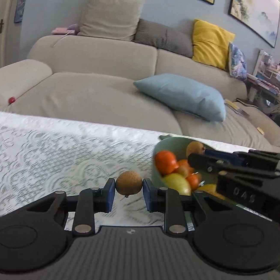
Operator: I'm trying to figure out if the small round brown fruit located at (129, 183) or the green bowl located at (162, 146) is closer to the camera. Which?
Robot: The small round brown fruit.
Operator: Could you work out the distance between the green bowl located at (162, 146) and the small round brown fruit located at (129, 183) (millimetres)?
Robot: 191 mm.
Operator: Quick one: depth of the light blue pillow located at (184, 94) (millimetres)?
Robot: 686 mm.
Operator: Depth difference? the spot at pixel (57, 32) vs. the spot at pixel (33, 195). I need it in millimetres.
Robot: 702 mm.
Operator: Could you tell me how far apart the yellow-green fruit located at (177, 183) and the beige sofa located at (97, 96) really are (millimetres)?
Robot: 510 mm.
Operator: camera-to-small red ball located at (11, 100) minus camera-to-yellow-green fruit located at (177, 183) (millimetres)?
Robot: 252 mm.
Operator: Find the depth of the spot at pixel (236, 87). I need it in millimetres.
Robot: 1276 mm.
Operator: What is the distance between the camera and the beige sofa located at (97, 96) (millimetres)?
Robot: 637 mm.
